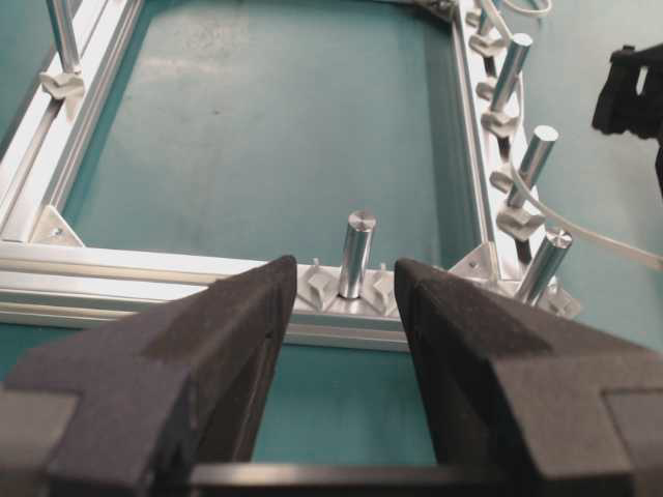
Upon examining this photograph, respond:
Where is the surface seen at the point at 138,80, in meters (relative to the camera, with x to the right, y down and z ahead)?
(-0.128, -0.114, 0.460)

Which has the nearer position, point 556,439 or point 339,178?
point 556,439

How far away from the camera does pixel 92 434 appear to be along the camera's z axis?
0.066 meters

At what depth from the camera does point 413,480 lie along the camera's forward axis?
0.071 metres

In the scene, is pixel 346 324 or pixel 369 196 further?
pixel 369 196

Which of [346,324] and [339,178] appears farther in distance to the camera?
[339,178]

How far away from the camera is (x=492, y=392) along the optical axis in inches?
3.03

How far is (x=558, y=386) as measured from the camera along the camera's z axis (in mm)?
73

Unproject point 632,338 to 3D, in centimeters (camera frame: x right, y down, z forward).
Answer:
(17.0, 5.2, 35.8)

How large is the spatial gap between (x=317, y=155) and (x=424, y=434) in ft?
0.635

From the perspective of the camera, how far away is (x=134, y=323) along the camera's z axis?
92 mm

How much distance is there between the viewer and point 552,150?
451mm

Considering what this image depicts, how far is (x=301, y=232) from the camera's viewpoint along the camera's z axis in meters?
0.385

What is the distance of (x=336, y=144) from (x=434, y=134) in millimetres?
70

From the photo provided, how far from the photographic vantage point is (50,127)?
39.5 cm

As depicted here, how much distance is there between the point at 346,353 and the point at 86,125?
0.719 ft

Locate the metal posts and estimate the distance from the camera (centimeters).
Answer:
[530,167], 34.6 centimeters

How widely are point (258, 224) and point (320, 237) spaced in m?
0.037
